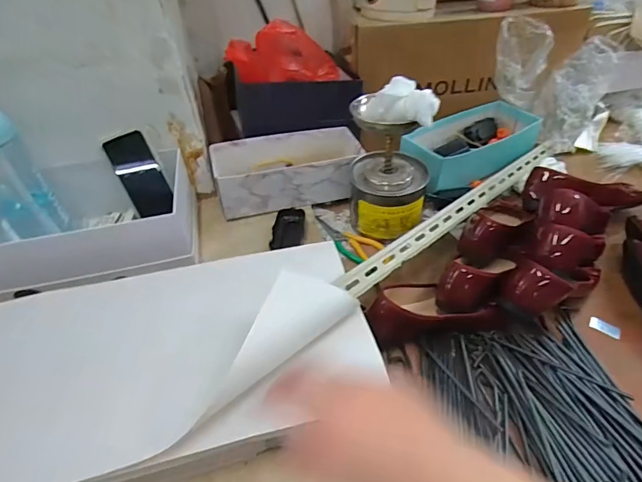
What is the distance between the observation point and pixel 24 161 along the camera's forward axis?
0.658 meters

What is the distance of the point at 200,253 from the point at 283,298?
291 millimetres

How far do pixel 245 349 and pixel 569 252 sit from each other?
46.3 cm

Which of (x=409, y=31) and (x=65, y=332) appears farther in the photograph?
(x=409, y=31)

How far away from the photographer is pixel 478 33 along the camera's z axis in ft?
3.006

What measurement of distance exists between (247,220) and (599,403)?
0.624 meters

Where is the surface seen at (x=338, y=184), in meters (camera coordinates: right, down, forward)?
(0.034, -0.106, 0.770)

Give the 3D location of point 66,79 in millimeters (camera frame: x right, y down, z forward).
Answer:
(-365, -231, 612)

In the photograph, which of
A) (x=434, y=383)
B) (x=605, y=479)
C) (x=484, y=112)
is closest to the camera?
(x=605, y=479)

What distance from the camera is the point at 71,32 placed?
58.0 centimetres

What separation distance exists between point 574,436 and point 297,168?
0.560m

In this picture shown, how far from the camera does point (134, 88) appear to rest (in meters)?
0.659

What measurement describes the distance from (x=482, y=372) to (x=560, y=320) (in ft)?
0.556

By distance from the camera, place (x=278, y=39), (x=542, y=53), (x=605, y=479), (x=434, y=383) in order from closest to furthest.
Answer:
(x=605, y=479) → (x=434, y=383) → (x=278, y=39) → (x=542, y=53)

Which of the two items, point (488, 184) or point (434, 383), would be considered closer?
point (434, 383)

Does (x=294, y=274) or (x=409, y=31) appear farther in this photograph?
(x=409, y=31)

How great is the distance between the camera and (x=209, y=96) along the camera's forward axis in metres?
0.894

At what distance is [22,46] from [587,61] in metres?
1.003

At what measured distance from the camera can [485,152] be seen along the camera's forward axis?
0.816m

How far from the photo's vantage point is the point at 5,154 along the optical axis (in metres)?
0.636

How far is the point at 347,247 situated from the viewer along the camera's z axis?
0.730m

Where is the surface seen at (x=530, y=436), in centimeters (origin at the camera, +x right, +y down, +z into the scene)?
(24.3, 22.6, 46.3)

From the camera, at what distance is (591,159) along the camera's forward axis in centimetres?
91.1
